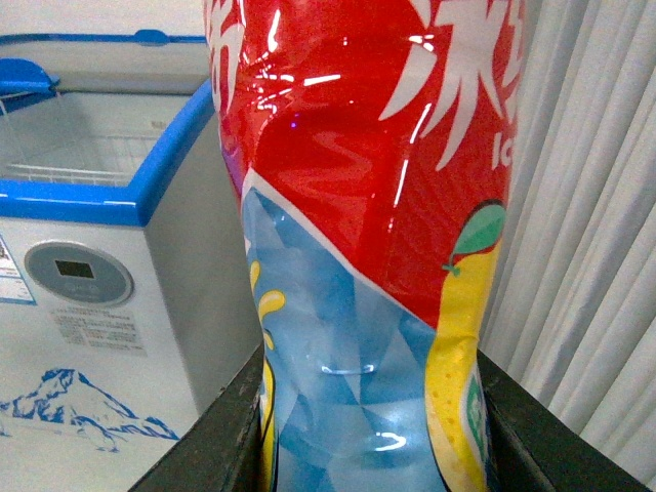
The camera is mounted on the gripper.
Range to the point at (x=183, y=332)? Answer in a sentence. Its depth is about 0.424 meters.
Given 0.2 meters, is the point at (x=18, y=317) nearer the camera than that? no
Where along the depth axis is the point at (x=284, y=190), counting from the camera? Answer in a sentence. I'd say 0.063 meters.
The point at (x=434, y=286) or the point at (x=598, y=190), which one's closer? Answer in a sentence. The point at (x=434, y=286) is closer.
